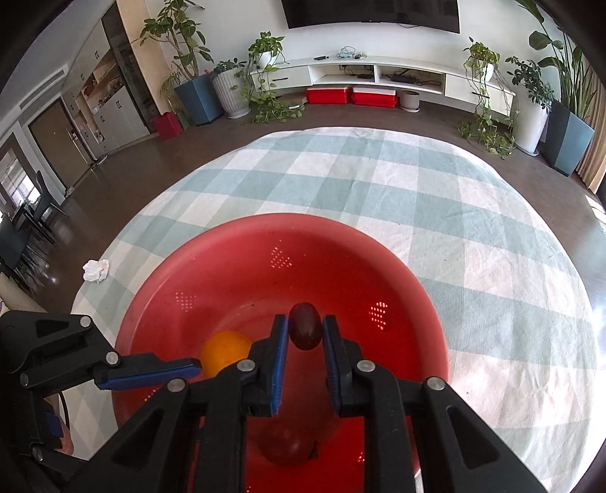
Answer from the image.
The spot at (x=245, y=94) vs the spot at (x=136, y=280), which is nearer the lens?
The spot at (x=136, y=280).

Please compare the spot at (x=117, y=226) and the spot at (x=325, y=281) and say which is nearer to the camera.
The spot at (x=325, y=281).

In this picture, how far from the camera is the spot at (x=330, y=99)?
1.54 m.

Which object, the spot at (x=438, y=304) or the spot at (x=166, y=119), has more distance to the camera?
The spot at (x=166, y=119).

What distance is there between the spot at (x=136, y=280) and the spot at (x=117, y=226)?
1.65 m.

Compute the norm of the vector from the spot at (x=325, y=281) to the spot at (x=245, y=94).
2.08 m.

